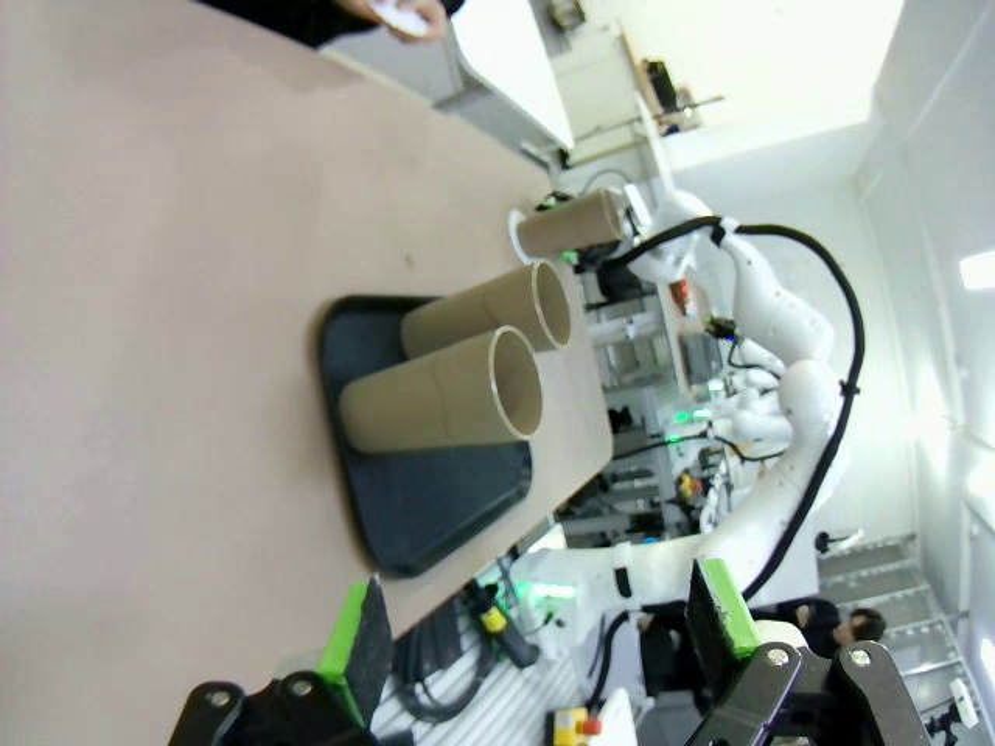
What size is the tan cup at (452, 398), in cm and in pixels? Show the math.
Actual size ≈ 16.7 cm
Edges: (344, 425), (538, 377)
Apparent size = sqrt((538 - 344)^2 + (425 - 377)^2) = 200 px
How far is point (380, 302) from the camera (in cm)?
53.8
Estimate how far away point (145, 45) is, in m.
0.33
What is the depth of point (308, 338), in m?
0.46
